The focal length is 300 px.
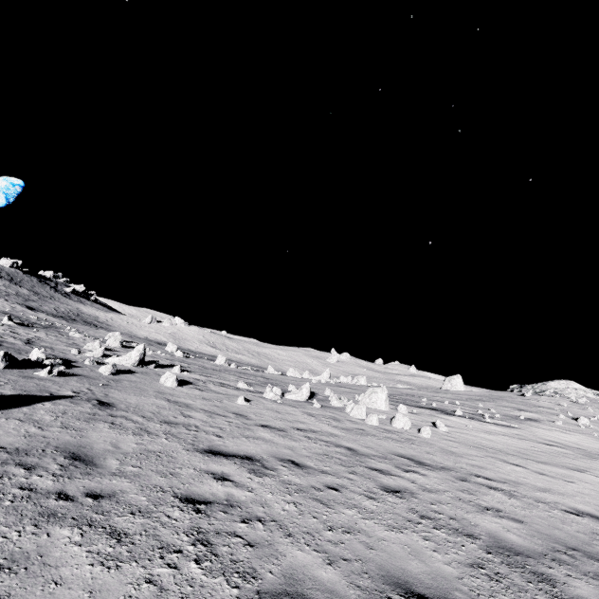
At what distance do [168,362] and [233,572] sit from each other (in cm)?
2249

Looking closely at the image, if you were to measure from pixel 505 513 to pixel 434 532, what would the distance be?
2567 millimetres

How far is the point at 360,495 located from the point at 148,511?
154 inches

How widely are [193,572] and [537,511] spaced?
25.4 feet

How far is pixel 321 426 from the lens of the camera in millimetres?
10992

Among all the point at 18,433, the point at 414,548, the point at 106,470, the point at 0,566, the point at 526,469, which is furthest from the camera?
the point at 526,469

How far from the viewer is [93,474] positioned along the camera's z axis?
4.82 metres

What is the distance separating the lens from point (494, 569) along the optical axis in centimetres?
444

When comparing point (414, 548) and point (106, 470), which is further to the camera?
point (106, 470)

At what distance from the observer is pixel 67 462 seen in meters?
5.04

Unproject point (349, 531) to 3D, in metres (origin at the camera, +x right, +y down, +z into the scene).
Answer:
(0.77, 3.61, 4.69)

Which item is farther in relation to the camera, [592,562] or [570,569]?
[592,562]

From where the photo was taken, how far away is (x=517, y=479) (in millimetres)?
8890

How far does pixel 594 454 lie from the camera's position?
568 inches

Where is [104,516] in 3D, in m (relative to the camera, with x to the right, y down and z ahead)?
(-2.50, 2.79, 3.88)

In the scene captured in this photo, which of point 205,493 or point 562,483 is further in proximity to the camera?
point 562,483

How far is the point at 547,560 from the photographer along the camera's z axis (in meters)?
4.94

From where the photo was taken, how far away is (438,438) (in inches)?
480

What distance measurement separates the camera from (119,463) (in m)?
5.36

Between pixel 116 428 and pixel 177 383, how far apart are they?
6.98 m

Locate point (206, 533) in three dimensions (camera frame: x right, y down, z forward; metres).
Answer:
(-1.23, 3.08, 3.97)

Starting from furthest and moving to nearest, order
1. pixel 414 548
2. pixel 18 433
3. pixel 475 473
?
1. pixel 475 473
2. pixel 18 433
3. pixel 414 548

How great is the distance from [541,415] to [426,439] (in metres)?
17.3
